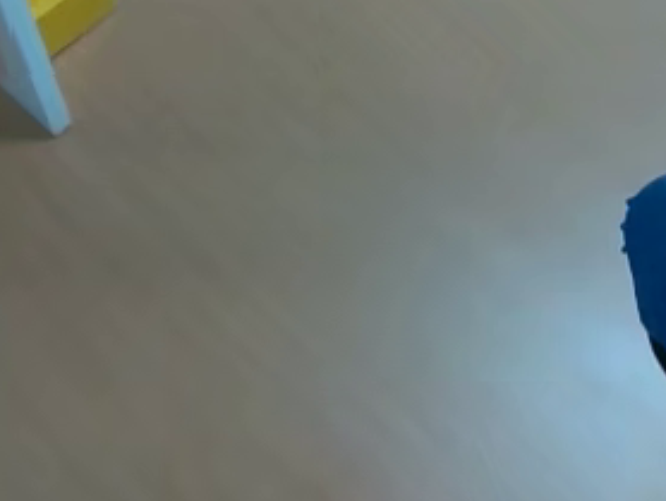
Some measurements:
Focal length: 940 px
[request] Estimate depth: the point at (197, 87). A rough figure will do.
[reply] 25 cm
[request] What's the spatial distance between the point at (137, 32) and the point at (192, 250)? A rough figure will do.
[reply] 7 cm
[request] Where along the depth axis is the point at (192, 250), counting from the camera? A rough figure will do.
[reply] 24 cm
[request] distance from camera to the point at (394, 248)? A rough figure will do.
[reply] 24 cm
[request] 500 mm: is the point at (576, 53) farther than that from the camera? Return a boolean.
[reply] False
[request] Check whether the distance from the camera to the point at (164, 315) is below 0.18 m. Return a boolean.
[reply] False
